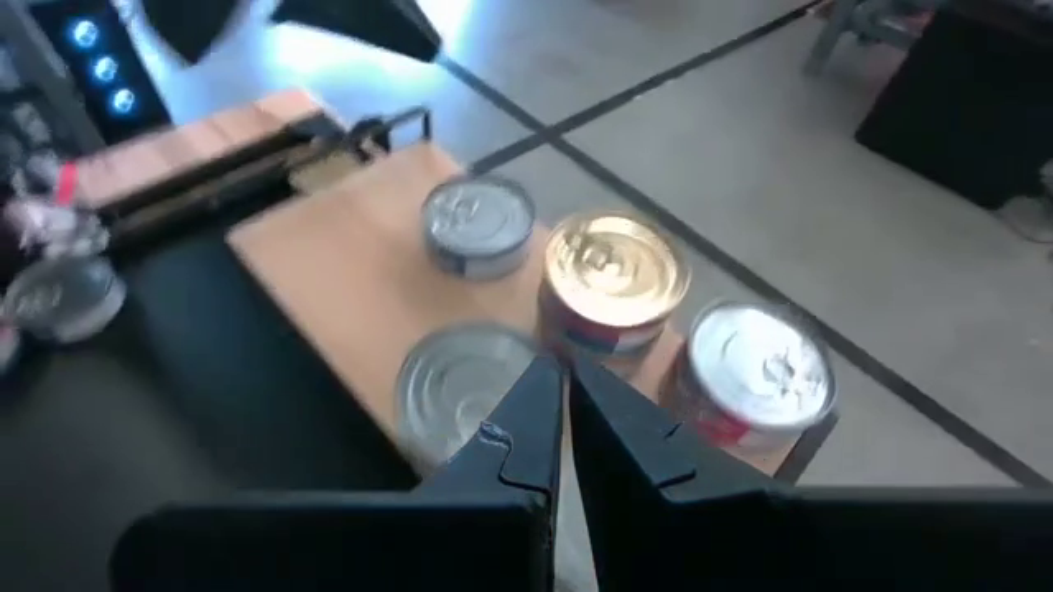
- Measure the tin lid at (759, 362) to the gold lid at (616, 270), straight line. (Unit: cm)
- approximately 9.7cm
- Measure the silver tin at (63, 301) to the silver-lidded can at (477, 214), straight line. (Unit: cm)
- approximately 42.2cm
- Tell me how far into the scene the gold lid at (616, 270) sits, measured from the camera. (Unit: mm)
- approximately 312mm
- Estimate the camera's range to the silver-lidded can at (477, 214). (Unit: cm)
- approximately 40.5cm
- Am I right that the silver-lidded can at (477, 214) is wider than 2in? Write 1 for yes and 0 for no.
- 1
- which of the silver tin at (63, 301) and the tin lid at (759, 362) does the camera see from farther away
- the silver tin
